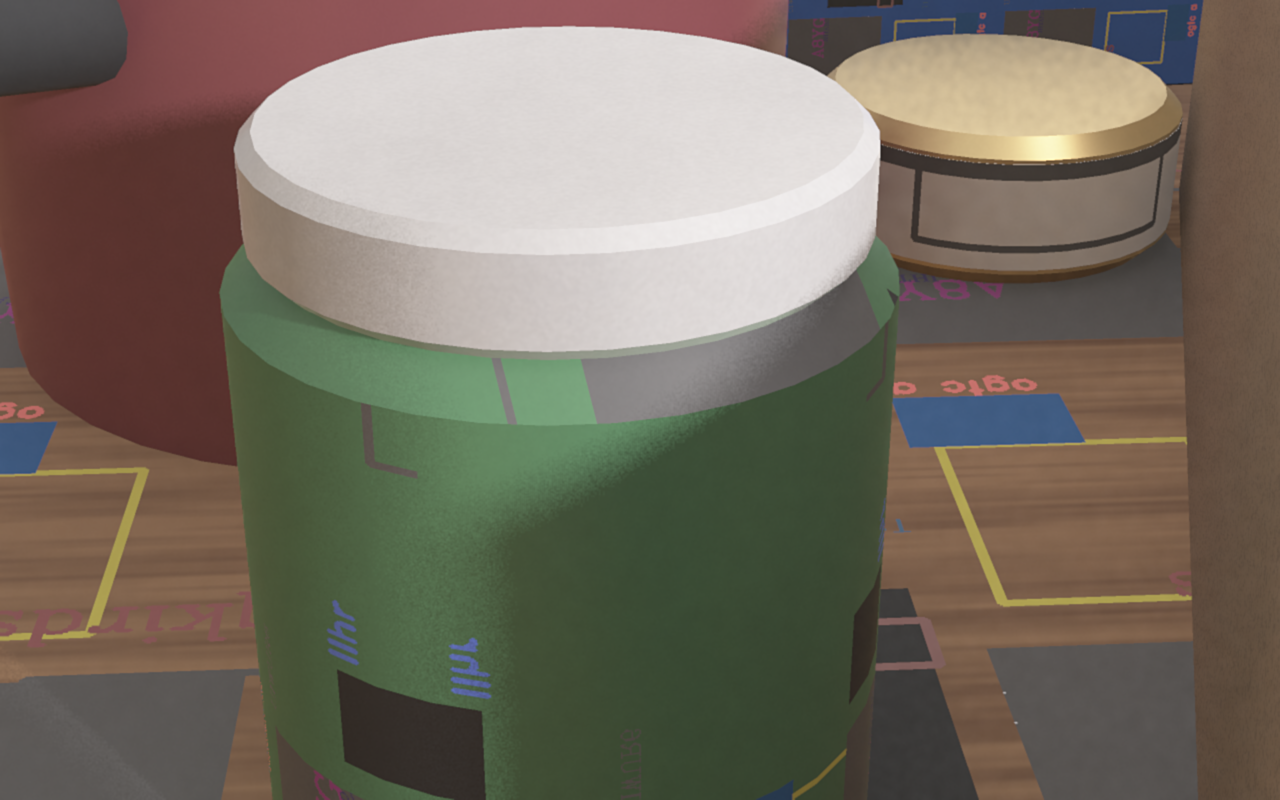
Along the viewing direction, how far away is the spot at pixel <895, 332>? Use cm.
24.1 centimeters

Along the viewing direction, how far away is the jar @ <563, 420>? Use cm.
21.0 centimeters

Along the viewing direction, how far away is the can @ <1016, 155>? Use cm.
43.5 centimeters

